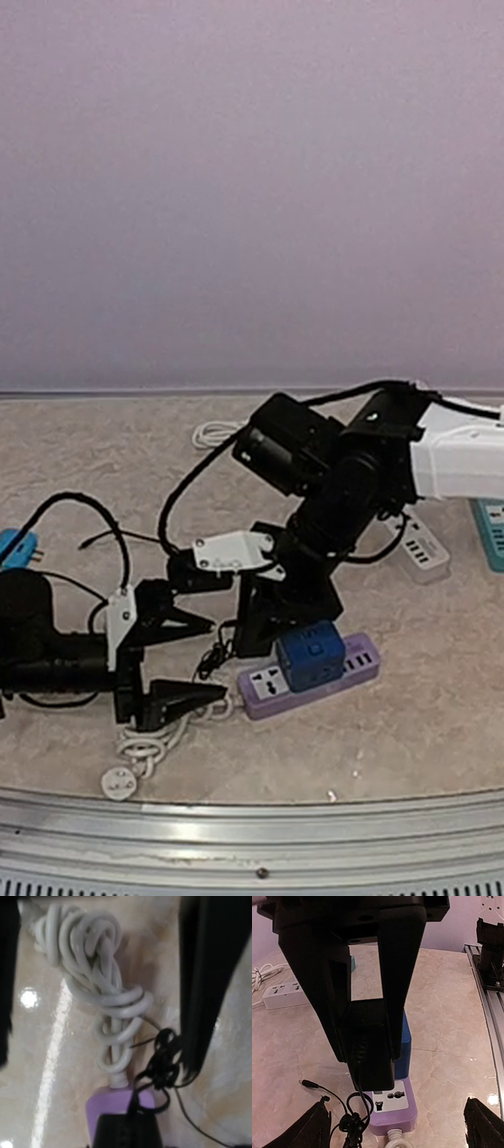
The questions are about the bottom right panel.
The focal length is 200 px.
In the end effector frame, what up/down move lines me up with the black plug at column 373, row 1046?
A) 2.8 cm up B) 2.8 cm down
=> A
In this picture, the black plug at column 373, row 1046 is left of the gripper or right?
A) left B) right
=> A
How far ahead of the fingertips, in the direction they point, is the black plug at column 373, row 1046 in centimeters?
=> 2.1 cm
